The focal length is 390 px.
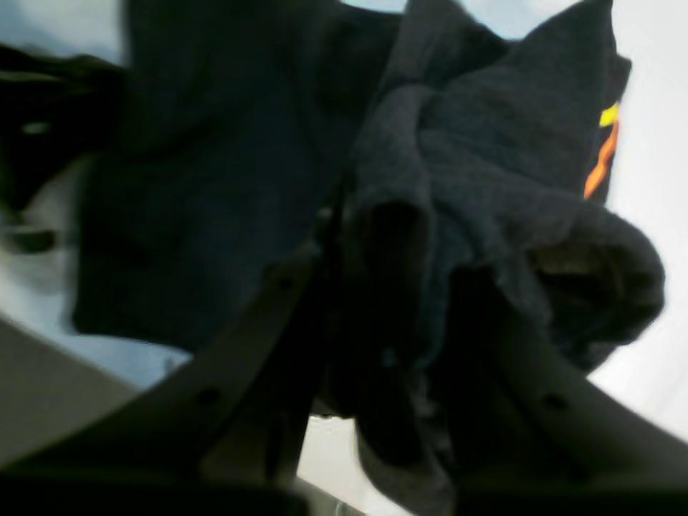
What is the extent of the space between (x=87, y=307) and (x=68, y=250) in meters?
0.04

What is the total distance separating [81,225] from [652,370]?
1.114ft

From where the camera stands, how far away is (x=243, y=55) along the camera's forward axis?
206 mm

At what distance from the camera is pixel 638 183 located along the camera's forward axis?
198 millimetres

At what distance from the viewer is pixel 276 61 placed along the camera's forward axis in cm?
20.4

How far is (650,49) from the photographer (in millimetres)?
191

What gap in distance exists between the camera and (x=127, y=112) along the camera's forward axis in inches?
8.44

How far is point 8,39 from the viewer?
238 millimetres

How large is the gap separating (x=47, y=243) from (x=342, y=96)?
0.642 feet

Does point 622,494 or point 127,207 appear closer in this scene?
point 622,494

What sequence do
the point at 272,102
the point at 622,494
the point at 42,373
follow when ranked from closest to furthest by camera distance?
the point at 622,494 < the point at 272,102 < the point at 42,373

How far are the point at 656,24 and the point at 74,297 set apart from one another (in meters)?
0.36

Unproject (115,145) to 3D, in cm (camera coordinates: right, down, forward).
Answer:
(-12.0, -6.0, 21.9)

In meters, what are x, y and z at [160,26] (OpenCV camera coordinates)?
(-0.099, -0.126, 0.222)

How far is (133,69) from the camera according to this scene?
0.22 m

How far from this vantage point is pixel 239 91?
20.6cm

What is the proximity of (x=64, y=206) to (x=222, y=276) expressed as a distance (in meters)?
0.11

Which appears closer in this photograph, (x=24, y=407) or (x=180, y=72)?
(x=180, y=72)

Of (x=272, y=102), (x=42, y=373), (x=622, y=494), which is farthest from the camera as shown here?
(x=42, y=373)

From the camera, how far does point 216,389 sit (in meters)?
0.06

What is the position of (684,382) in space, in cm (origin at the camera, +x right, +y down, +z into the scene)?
(19.3, 7.1, 20.5)

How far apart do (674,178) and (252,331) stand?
236 mm
